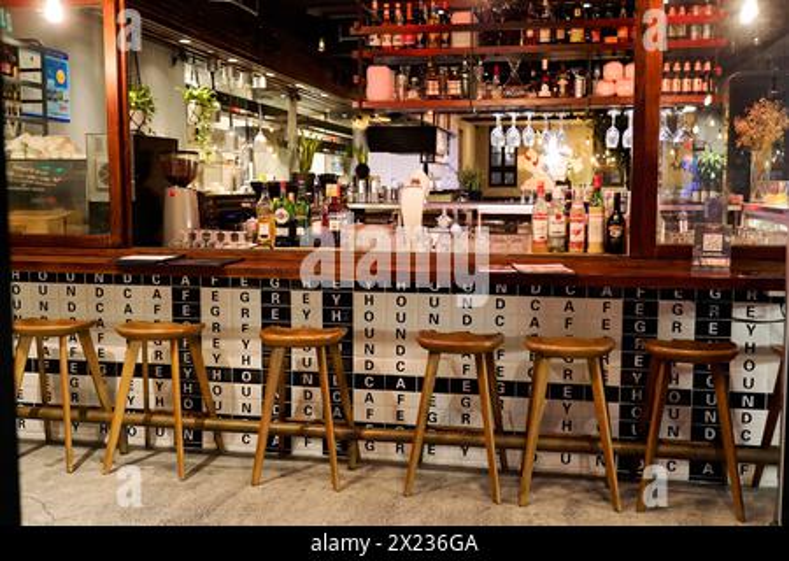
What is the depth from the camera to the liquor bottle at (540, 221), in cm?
441.8
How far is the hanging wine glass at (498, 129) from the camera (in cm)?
793.8
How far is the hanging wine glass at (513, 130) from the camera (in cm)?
773.8
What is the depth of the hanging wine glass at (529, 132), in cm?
775.0
